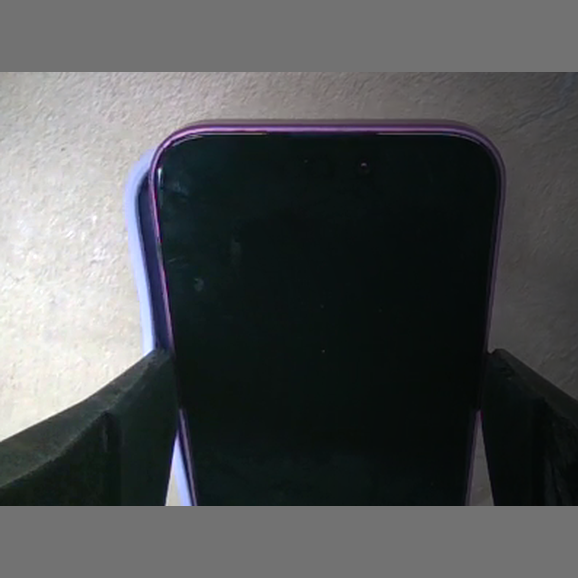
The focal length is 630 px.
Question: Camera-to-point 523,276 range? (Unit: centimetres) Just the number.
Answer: 15.2

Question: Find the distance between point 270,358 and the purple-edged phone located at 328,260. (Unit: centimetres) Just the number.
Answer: 2.7

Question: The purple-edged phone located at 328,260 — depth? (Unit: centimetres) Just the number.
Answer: 13.4

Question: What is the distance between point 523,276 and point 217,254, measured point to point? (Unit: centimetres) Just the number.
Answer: 7.5

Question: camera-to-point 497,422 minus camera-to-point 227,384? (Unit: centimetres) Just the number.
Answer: -2.1

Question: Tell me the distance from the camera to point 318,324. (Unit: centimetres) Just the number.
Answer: 14.0

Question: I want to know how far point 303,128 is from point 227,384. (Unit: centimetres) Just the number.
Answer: 6.0

